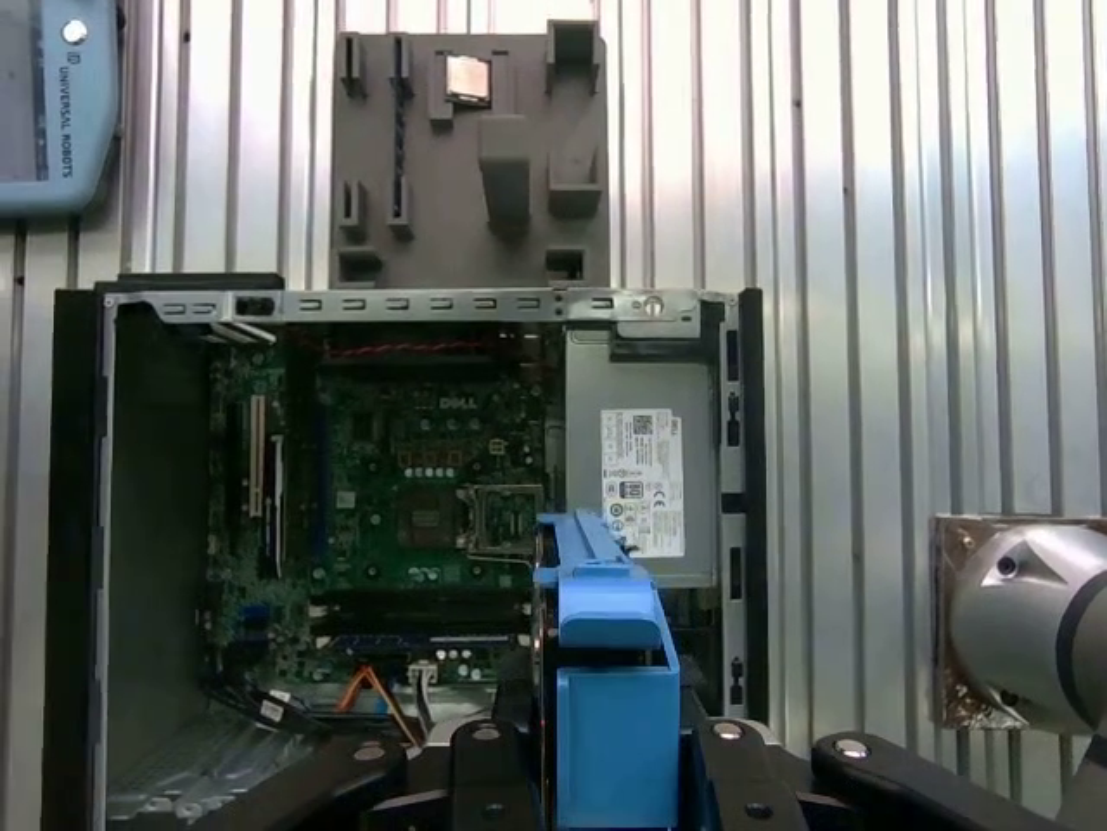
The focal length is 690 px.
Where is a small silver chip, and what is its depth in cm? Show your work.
Position in the image: (467, 73)
Edge pixels: (468, 57), (468, 103)
Span in the image = 103 − 57 = 46 px
Actual span ≈ 3.5 cm
Distance from the camera = focal length × actual span / span in the image = 690 × 3.5 / 46 = 52.5 cm
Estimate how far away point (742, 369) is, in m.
0.354
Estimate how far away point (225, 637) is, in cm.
48.3
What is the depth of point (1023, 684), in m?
0.460
